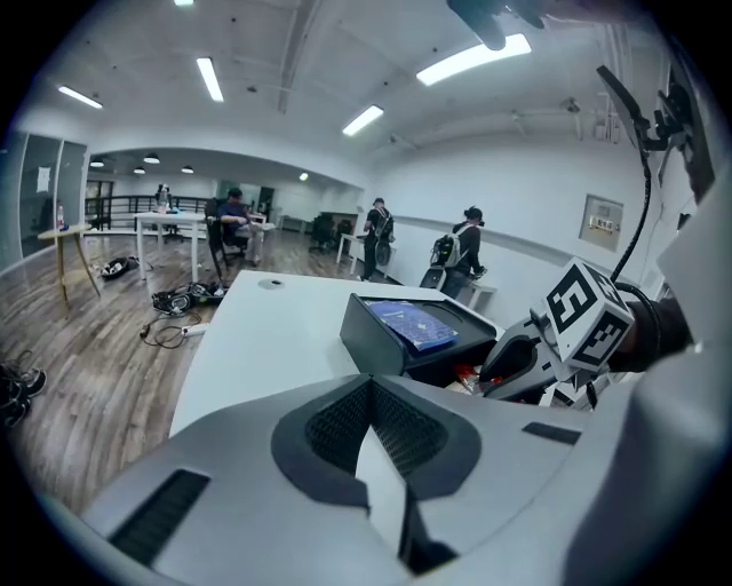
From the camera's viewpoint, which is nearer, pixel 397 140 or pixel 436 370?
pixel 436 370

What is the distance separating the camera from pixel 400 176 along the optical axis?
11.076ft

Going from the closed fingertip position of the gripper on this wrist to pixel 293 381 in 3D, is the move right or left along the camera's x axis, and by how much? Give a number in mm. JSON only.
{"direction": "left", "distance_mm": 94}

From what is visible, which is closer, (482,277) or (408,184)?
(482,277)

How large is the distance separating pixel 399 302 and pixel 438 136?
3779mm

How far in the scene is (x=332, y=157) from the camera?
3.525 metres

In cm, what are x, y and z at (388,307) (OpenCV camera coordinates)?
(2.9, 2.3, 24.9)

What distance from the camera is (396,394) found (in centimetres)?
8.1

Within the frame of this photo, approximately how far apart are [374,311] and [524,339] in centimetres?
20.5

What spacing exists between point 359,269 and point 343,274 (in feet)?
1.912

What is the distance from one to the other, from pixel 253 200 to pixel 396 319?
5444 mm

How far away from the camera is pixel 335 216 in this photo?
473.1 cm

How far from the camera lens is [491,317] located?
2.046m

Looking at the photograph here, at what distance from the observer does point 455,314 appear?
327 millimetres

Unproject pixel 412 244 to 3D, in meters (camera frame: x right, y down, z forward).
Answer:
(0.846, -0.907, 3.229)

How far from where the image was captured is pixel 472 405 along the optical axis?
5.8 cm

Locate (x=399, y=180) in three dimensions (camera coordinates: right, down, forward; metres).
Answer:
(0.687, -2.449, 3.407)

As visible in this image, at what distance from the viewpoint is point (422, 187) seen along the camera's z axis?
115.52 inches

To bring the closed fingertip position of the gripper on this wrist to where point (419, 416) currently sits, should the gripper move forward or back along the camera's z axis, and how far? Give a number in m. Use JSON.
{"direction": "back", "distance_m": 0.048}

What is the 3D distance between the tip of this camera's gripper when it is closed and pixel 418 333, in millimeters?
100

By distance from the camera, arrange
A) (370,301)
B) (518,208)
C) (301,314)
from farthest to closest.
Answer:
(518,208) > (301,314) > (370,301)

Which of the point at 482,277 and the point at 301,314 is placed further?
the point at 482,277

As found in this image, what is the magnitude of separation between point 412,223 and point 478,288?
1.960 m

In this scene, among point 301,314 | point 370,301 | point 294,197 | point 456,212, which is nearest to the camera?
point 370,301

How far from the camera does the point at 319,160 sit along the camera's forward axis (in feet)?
11.314

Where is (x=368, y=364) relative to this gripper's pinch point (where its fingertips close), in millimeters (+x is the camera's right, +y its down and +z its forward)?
(-8, 35, 89)

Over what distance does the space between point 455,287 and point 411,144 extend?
3050 mm
